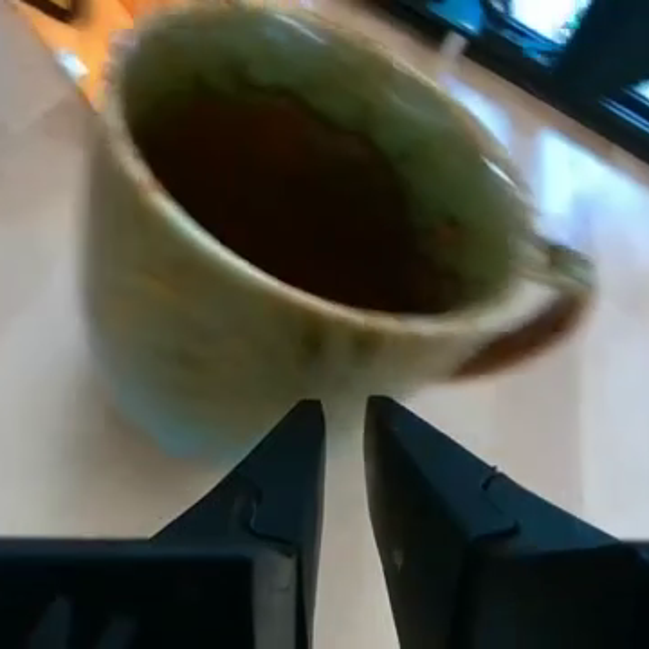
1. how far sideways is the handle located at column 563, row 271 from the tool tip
0.062 meters right
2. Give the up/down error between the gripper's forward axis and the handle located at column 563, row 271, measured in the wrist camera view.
0.019 meters up
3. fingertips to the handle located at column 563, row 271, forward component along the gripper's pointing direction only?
~0.049 meters
